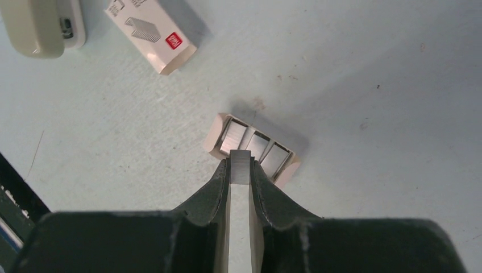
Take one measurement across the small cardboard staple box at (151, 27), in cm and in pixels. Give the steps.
True size: about 2.9 cm
Edge pixels: (133, 44), (167, 14)
Size in pixels = sqrt((167 - 133)^2 + (44 - 14)^2) = 45 px
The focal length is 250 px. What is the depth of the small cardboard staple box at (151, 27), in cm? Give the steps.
Distance from the camera = focal length * true size / size in pixels = 250 * 2.9 / 45 = 16.1 cm
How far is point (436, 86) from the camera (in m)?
0.142
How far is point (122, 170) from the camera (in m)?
0.225
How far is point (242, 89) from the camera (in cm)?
17.2
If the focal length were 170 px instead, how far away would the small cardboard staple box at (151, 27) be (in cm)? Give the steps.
Distance from the camera = focal length * true size / size in pixels = 170 * 2.9 / 45 = 11.0 cm
